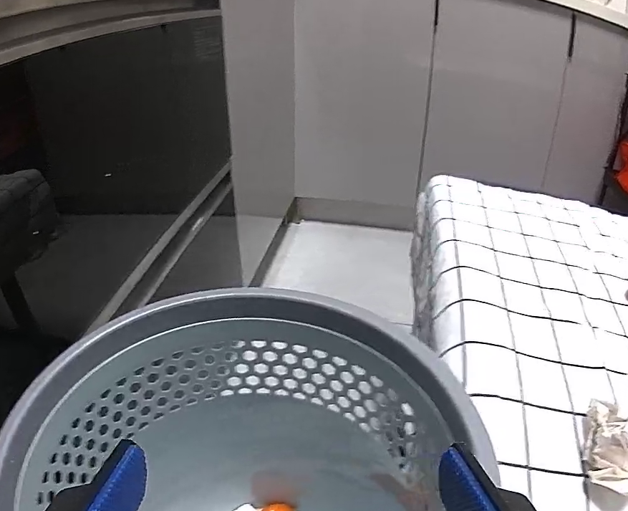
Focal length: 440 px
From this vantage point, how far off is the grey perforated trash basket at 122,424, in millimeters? The depth is 271 mm.
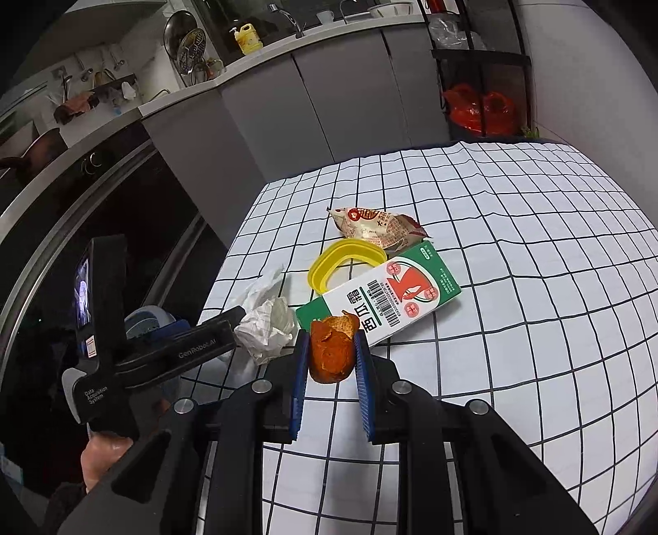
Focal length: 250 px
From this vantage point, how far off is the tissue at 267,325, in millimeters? The depth is 197 mm.
